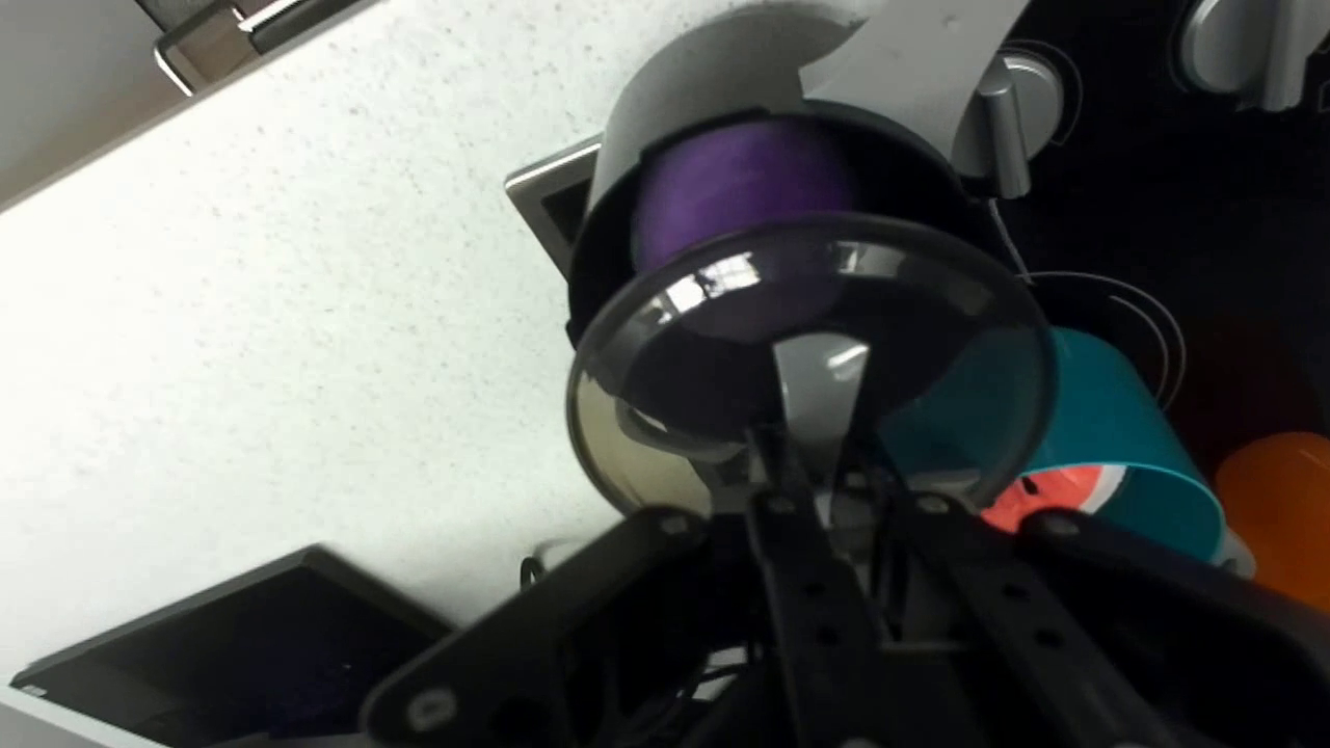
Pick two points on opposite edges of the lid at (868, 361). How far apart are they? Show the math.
Actual size ≈ 10.9 cm
Edges: (573, 367), (1053, 358)
Size in the image = sqrt((1053 - 573)^2 + (367 - 358)^2) = 480 px
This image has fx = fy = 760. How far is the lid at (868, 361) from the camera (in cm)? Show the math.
Distance = focal length * actual size / size in the image = 760 * 10.9 / 480 = 17.3 cm
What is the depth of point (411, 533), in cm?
44.9
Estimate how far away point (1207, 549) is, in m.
0.276
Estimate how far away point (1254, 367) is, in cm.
32.3
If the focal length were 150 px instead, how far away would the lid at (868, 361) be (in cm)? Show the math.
Distance = focal length * actual size / size in the image = 150 * 10.9 / 480 = 3.4 cm
